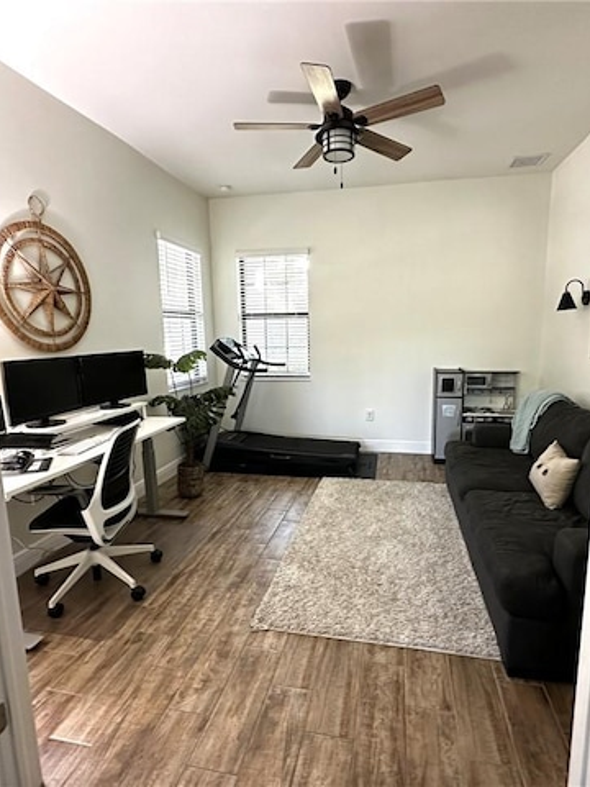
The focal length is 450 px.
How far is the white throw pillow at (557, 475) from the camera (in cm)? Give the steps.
Opposite edges: (579, 459), (542, 503)
Real span ≈ 32.2 cm
Apparent span = √((579 − 542)² + (503 − 459)²) = 57 px
Distance from the camera = focal length × real span ÷ apparent span = 450 × 32.2 ÷ 57 = 254.2 cm
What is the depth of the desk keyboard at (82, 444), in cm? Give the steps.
Opposite edges: (58, 454), (115, 432)
Real span ≈ 34.7 cm
Apparent span = √((115 − 58)² + (454 − 432)²) = 61 px
Distance from the camera = focal length × real span ÷ apparent span = 450 × 34.7 ÷ 61 = 256.0 cm
